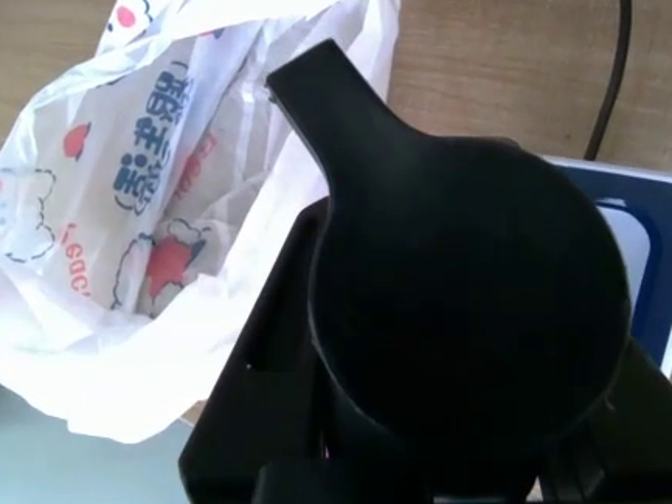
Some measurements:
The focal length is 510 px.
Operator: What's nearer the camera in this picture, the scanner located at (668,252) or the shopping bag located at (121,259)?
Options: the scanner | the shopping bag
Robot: the scanner
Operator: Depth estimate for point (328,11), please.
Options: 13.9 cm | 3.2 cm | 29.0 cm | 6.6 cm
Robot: 29.0 cm
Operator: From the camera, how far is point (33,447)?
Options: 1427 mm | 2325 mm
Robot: 1427 mm
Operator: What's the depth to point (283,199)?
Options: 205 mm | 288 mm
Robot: 205 mm
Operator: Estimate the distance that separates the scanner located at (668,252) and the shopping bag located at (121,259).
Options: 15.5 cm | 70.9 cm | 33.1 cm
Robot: 33.1 cm
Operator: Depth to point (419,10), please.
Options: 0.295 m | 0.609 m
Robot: 0.295 m
